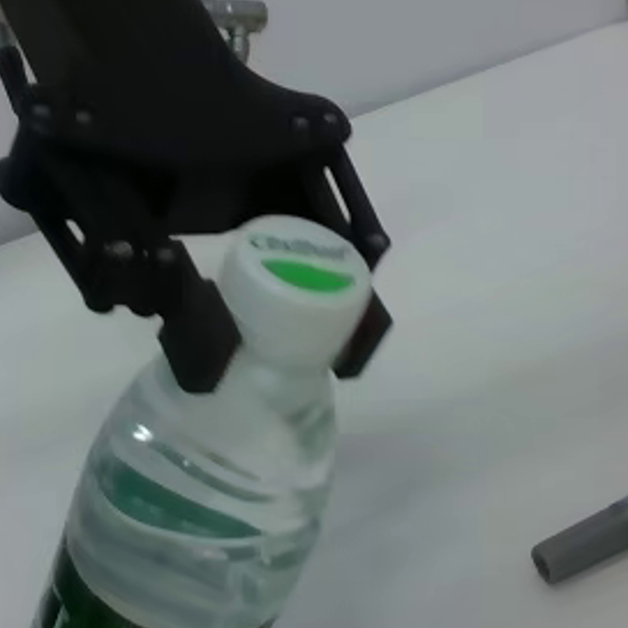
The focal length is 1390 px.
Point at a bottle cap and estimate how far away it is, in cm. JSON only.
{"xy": [294, 278], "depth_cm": 31.0}
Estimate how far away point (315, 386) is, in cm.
32.3
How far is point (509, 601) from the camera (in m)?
0.43
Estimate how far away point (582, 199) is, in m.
0.68
